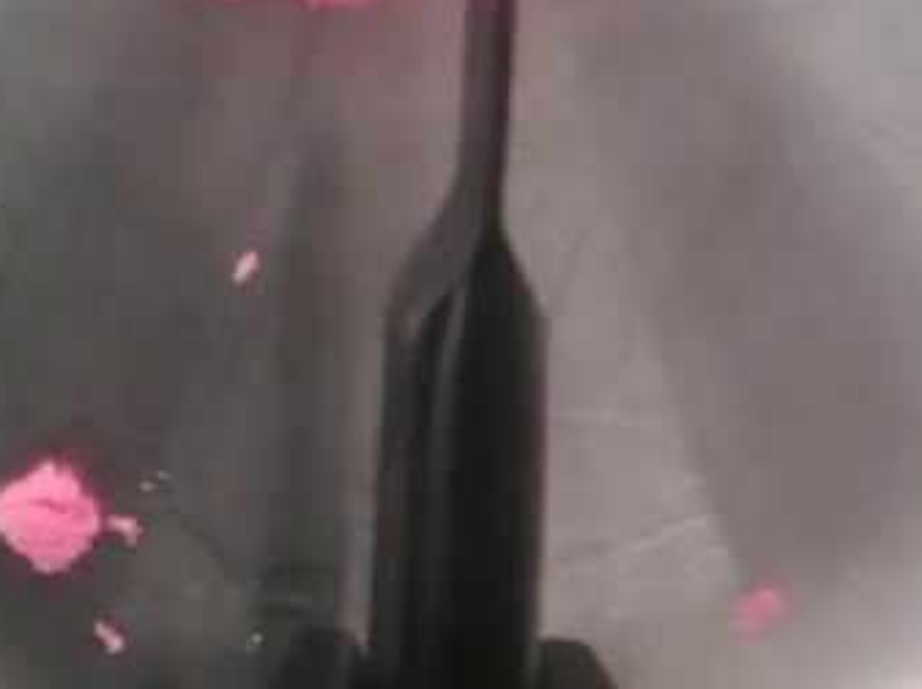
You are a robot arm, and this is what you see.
Query: I want to know how far the pink crumb at pixel (42,512) is from the camera. In centimetres, please. Round it. Say it as you would aloud.
Result: Fourteen centimetres
Query: Teleop here, how wide is the pink crumb at pixel (42,512) so I can set the jaws in centimetres? Round it. Say it as you would aloud.
Result: One centimetre
